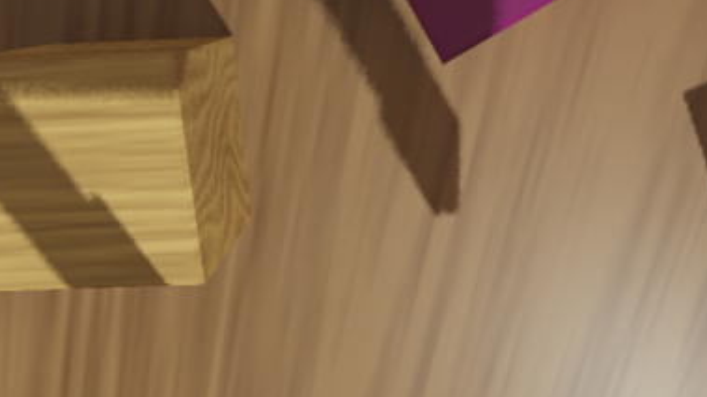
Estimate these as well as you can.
pixel (306, 291) depth value: 17.7 centimeters
depth to the cube near (97, 161): 12.7 centimeters
pixel (144, 239) depth (from camera): 13.1 centimeters
pixel (323, 241) depth: 17.2 centimeters
